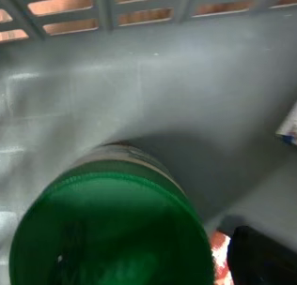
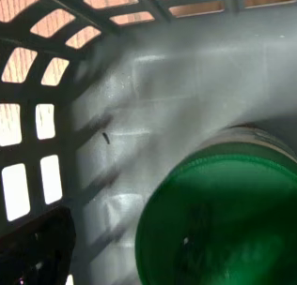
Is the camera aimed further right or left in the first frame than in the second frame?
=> right
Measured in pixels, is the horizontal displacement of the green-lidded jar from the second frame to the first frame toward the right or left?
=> left
